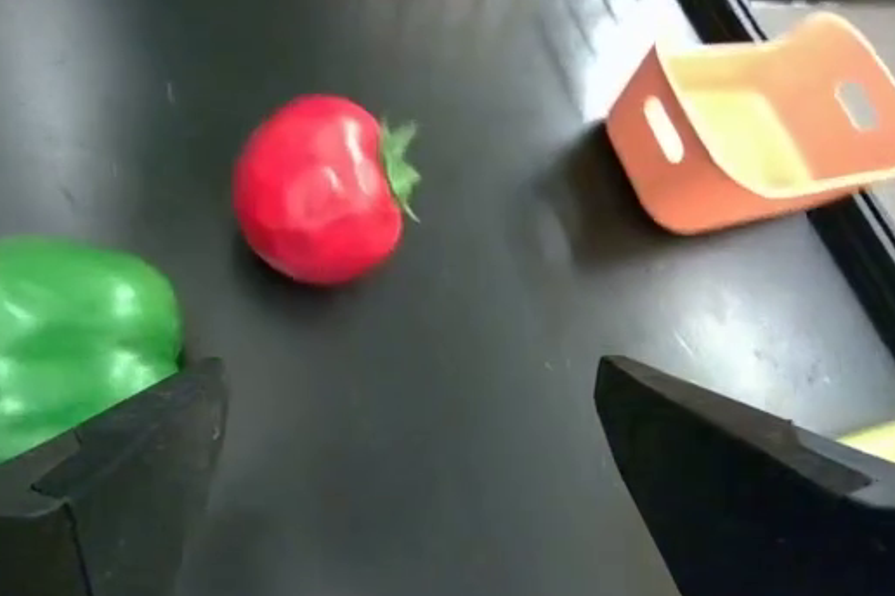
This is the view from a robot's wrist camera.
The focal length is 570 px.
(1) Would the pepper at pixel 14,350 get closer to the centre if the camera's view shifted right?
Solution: no
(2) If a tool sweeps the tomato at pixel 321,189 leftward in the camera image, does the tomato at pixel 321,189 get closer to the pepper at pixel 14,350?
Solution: yes
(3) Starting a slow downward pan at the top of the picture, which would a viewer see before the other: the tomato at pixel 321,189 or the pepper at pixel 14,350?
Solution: the tomato
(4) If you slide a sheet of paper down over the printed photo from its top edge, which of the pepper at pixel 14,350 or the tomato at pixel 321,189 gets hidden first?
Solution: the tomato
